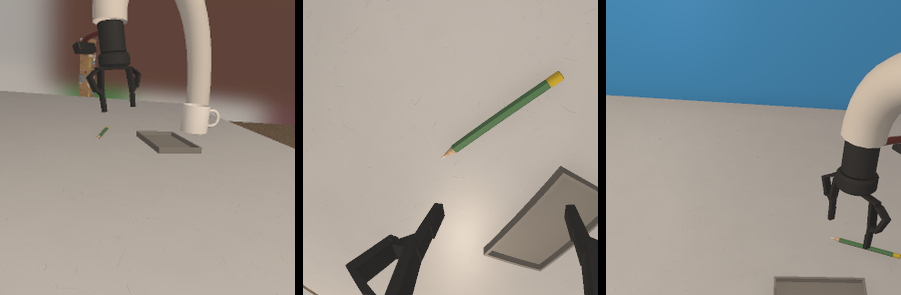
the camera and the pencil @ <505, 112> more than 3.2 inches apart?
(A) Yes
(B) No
A
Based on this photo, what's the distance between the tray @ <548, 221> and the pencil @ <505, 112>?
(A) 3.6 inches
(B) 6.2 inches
B
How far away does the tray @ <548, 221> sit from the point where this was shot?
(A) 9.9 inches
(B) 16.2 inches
A
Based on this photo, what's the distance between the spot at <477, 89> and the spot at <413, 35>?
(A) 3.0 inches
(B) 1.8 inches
A
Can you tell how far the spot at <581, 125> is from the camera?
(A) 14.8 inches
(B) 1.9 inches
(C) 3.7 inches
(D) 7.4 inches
D
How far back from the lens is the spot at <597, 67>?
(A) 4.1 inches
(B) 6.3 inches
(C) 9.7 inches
B
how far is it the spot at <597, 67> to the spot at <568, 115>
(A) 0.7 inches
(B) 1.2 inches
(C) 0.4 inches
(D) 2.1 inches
D
